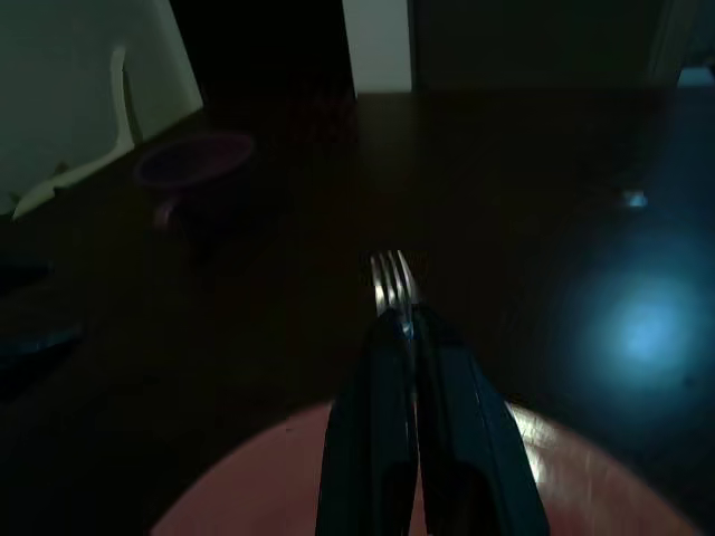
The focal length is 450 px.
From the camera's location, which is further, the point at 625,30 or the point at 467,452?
the point at 625,30

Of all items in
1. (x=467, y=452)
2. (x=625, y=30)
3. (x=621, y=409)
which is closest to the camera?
(x=467, y=452)

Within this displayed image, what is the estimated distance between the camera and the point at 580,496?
5.77 inches

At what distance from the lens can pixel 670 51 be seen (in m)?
0.809

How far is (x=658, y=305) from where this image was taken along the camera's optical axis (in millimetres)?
244

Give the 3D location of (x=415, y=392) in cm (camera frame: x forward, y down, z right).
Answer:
(8.3, 2.4, 1.0)

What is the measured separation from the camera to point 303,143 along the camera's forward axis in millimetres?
513

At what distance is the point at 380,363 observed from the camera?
3.20 inches

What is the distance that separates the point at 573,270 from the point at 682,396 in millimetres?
92

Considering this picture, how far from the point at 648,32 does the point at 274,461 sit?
3.244ft

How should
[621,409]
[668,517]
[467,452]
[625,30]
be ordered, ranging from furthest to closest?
[625,30] → [621,409] → [668,517] → [467,452]

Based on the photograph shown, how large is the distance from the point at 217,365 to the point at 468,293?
150mm

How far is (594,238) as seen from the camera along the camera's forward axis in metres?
0.297

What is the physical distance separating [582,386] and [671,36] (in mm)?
876

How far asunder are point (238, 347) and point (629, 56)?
93.2 centimetres

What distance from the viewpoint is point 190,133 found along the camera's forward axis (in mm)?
599

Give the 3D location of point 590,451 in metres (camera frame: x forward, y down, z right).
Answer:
(0.154, 0.065, 0.079)

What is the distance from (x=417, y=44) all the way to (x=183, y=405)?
0.956 meters

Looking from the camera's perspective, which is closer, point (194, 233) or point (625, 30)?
point (194, 233)

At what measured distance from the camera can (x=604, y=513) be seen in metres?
0.142

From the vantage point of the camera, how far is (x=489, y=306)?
0.259 metres

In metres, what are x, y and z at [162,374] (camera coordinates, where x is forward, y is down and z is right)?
(0.253, 0.063, -0.110)

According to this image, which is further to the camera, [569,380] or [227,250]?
[227,250]
